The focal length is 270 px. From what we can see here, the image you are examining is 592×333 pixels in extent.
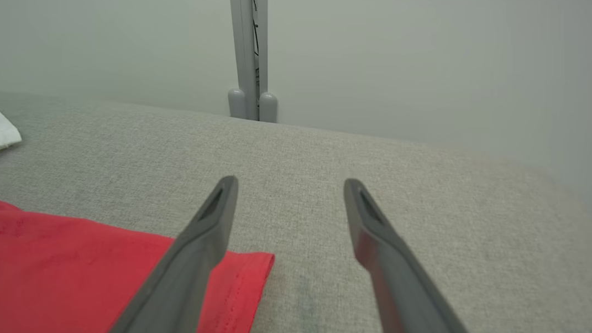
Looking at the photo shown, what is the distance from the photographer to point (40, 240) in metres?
0.166

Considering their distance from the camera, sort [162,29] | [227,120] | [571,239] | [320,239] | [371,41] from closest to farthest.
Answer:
[320,239] → [571,239] → [227,120] → [371,41] → [162,29]

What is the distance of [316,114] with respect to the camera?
0.595 m

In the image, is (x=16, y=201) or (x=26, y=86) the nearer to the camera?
(x=16, y=201)

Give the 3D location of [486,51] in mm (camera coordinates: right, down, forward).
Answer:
(320, -194, 448)

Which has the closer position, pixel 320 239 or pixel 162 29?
pixel 320 239

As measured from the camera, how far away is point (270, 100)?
1.889 ft

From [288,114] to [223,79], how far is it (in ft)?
0.508

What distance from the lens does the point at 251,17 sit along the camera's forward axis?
0.485 m

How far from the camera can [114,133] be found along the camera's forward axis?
0.274 metres

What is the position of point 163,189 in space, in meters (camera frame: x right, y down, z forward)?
(-0.109, 0.019, 0.219)

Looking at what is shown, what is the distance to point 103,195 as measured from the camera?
20.9cm

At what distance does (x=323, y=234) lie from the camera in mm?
200

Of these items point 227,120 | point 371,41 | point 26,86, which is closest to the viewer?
point 227,120

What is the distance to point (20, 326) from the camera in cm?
13.5

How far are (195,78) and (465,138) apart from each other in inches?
23.06

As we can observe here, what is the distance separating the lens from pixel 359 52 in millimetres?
488

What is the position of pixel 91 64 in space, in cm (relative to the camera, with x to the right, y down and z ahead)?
(-45.9, -22.8, 59.1)

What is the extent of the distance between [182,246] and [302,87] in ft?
1.699

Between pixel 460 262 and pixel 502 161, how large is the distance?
164mm

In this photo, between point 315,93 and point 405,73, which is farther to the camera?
point 315,93

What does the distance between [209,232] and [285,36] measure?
483 mm

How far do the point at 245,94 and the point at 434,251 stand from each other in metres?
0.494
